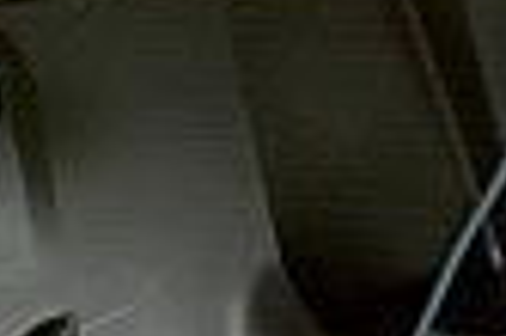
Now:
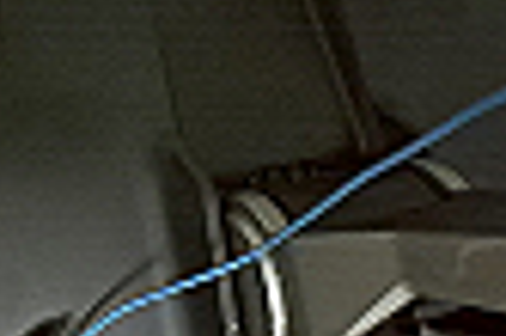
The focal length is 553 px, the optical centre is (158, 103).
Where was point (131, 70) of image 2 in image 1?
[219, 183]
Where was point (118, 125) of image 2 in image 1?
[205, 267]
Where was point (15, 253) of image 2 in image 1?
out of view
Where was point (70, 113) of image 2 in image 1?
[138, 252]
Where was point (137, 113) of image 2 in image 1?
[229, 247]
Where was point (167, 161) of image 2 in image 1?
[272, 319]
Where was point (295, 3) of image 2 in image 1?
[410, 58]
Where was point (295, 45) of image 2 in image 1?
[412, 119]
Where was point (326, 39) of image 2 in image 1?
[451, 111]
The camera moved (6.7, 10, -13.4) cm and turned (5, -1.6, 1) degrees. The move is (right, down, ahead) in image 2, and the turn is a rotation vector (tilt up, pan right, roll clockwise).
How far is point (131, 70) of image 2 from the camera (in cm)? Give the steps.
Same point in image 1: (219, 183)
Lens distortion: small
With the camera's turn undone = (219, 183) rotated by (-5, 1.6, -1) degrees = (238, 232)
Shift in y = 232 − 70 = 162 px
Pixels from centre = 232 − 103 = 129 px
Depth = (focal length × move down − pixels from centre × move ahead) / shift = (553 × 10 − 129 × (-13.4)) / 162 = (5530 − (-1728.6)) / 162 = 7258.6 / 162 = 44.8 cm
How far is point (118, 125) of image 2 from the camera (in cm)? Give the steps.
Same point in image 1: (205, 267)
Lens distortion: small
With the camera's turn undone = (205, 267) rotated by (-5, 1.6, -1) degrees = (226, 321)
Shift in y = 321 − 125 = 196 px
Pixels from centre = 321 − 103 = 218 px
Depth = (focal length × move down − pixels from centre × move ahead) / shift = (553 × 10 − 218 × (-13.4)) / 196 = (5530 − (-2921.2)) / 196 = 8451.2 / 196 = 43.1 cm
